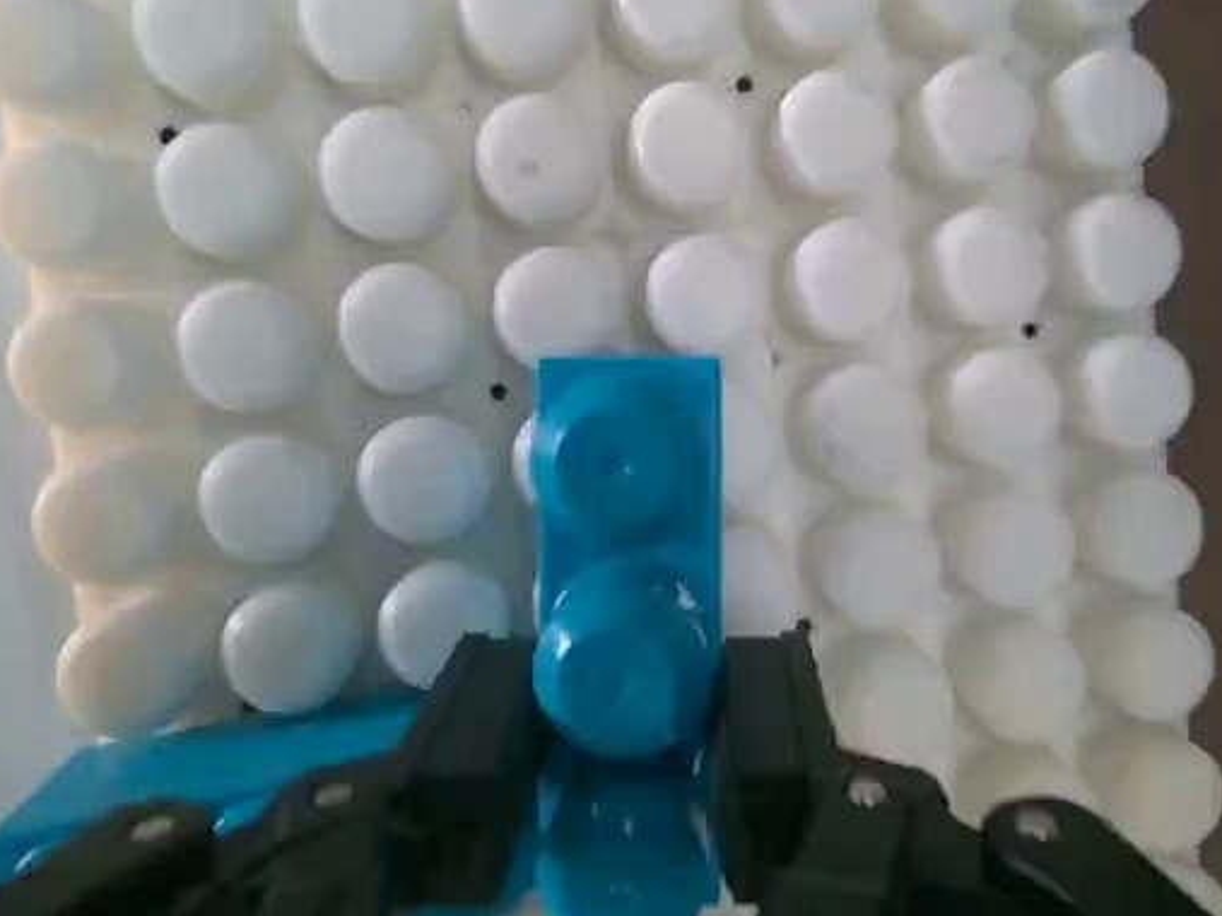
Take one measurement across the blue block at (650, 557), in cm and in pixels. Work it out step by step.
Actual size ≈ 2.6 cm
Edges: (538, 559), (718, 556)
Size in pixels = √((718 − 538)² + (559 − 556)²) = 180 px
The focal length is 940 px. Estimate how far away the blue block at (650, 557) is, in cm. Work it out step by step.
Distance = focal length × actual size / size in pixels = 940 × 2.6 / 180 = 13.6 cm
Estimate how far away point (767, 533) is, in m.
0.203
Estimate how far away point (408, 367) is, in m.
0.190
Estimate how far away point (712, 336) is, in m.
0.198
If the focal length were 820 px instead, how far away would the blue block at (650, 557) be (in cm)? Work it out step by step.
Distance = focal length × actual size / size in pixels = 820 × 2.6 / 180 = 11.8 cm
